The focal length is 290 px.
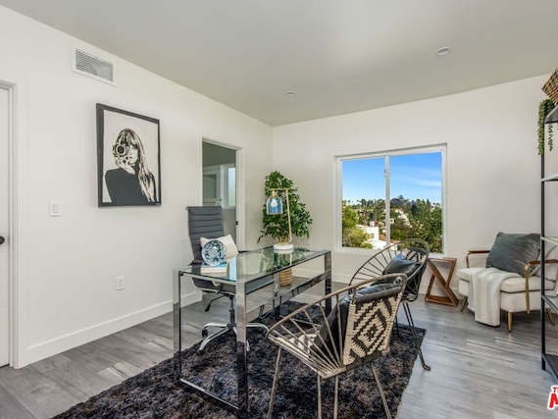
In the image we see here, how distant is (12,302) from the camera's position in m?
2.19

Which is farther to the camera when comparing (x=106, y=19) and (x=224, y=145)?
(x=224, y=145)

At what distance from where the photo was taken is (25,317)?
219 centimetres

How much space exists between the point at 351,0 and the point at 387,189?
2.70 m

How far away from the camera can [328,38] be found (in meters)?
2.46

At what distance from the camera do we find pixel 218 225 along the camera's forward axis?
331 cm

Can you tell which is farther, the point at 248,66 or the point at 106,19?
the point at 248,66

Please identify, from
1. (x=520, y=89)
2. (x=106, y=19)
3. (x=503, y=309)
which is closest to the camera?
(x=106, y=19)

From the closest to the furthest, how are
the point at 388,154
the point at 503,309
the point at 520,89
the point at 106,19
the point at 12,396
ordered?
1. the point at 12,396
2. the point at 106,19
3. the point at 503,309
4. the point at 520,89
5. the point at 388,154

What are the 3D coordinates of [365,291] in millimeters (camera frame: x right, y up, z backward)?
(378, -361, -1280)

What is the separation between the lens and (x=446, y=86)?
341 cm

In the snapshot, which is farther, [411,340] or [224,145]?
[224,145]

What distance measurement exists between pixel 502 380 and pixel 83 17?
3.91 metres

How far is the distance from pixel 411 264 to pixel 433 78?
2234mm

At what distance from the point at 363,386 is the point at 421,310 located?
173 centimetres

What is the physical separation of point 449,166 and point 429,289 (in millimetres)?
1574

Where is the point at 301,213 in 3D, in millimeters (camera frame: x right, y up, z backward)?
(343, -60, -4450)

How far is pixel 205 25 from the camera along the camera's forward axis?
229cm

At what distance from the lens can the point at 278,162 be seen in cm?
506

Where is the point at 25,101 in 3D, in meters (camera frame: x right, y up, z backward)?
(-1.90, 0.81, -2.21)

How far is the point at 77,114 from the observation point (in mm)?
2503

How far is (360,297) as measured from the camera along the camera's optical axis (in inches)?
47.9

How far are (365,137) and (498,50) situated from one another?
1828 millimetres
